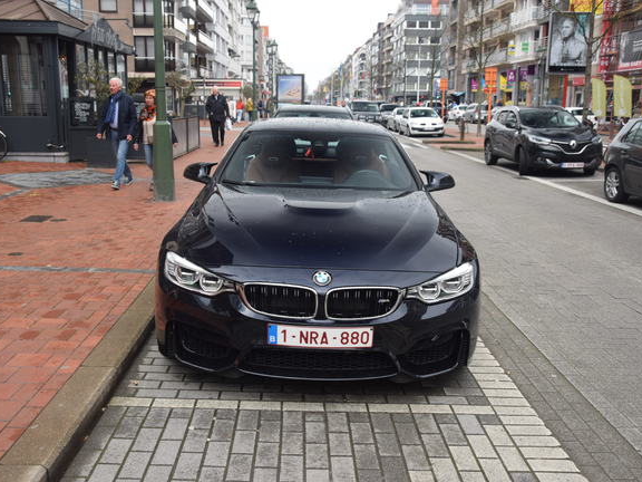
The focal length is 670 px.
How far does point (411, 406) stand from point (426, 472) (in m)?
0.71

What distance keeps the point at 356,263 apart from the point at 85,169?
12.4 meters

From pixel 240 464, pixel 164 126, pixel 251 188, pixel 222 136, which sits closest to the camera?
pixel 240 464

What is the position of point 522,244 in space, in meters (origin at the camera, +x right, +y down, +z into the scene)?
(2.53, 0.05, 8.40)

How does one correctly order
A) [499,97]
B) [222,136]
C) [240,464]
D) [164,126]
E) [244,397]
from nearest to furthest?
[240,464] < [244,397] < [164,126] < [222,136] < [499,97]

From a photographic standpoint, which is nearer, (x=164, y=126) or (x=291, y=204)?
(x=291, y=204)

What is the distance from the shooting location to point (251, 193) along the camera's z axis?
15.5 ft

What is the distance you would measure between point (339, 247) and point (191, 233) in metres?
0.94

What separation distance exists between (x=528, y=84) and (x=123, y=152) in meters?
51.6

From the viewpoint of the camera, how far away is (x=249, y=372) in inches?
143

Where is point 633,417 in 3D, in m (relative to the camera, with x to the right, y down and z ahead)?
(1.71, 0.97, 3.66)

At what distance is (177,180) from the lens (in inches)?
522

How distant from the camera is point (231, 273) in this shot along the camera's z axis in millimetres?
3569

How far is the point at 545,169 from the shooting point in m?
16.7

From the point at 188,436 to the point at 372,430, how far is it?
927 mm

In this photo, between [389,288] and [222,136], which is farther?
[222,136]

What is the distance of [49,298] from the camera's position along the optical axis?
5.20 metres

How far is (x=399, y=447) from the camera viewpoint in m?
3.25

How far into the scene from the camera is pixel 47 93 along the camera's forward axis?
591 inches

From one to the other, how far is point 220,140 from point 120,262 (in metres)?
19.0

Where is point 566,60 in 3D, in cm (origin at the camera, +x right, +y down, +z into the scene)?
(927, -679, 2522)

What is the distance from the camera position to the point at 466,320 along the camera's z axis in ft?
12.3

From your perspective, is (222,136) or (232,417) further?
(222,136)
